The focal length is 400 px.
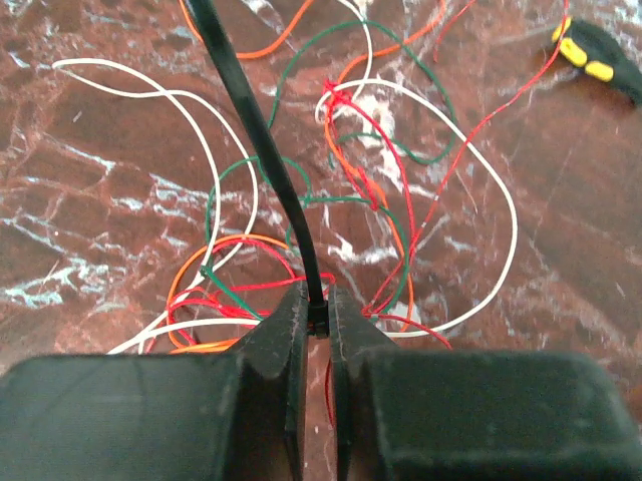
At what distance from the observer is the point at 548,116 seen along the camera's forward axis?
0.27 meters

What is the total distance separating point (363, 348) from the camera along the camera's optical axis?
0.08m

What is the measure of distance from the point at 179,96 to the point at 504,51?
0.23 meters

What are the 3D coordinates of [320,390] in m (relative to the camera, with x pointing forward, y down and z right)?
(0.214, 0.080, -0.002)

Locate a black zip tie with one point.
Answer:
(265, 140)

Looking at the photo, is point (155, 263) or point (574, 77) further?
point (574, 77)

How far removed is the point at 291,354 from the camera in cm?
8.5

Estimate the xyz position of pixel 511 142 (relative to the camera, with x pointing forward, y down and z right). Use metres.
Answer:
(0.266, -0.068, 0.127)

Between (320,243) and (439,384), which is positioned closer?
(439,384)

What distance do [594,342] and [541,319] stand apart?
0.117ft

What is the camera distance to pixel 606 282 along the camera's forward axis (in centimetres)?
24.8

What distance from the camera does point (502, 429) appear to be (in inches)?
1.17

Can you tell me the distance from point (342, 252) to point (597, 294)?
0.16m

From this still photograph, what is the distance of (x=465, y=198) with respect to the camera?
0.25 m

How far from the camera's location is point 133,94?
0.804 ft

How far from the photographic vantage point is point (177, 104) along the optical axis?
0.808ft

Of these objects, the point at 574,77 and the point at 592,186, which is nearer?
the point at 592,186

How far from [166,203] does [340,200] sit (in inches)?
4.07
